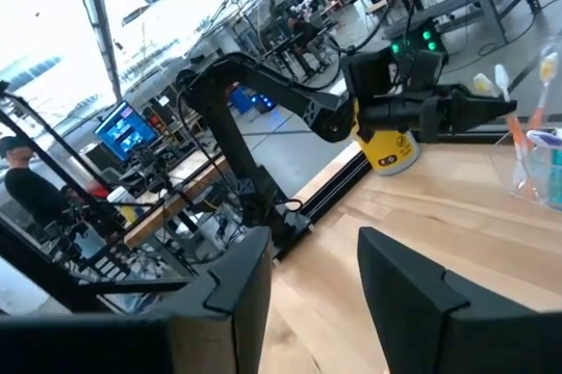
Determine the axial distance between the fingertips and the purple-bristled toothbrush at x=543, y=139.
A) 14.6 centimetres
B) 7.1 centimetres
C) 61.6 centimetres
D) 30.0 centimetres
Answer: D)
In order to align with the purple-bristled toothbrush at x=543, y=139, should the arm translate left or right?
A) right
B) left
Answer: A)
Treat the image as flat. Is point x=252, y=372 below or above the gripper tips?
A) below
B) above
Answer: A)
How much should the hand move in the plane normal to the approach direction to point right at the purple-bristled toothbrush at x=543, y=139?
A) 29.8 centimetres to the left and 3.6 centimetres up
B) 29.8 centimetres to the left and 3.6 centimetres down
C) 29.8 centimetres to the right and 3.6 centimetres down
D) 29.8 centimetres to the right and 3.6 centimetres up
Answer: C)
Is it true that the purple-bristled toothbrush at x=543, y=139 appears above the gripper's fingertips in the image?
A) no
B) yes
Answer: B)
